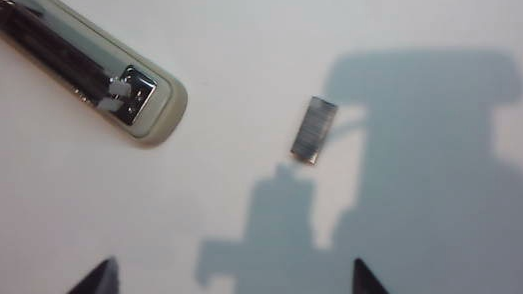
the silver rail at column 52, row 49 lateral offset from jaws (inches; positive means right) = -4.2
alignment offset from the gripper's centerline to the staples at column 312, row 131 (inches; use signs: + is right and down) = 0.9, 1.9
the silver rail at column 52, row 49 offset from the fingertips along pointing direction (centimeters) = 14.1
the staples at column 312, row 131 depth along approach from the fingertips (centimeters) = 11.3
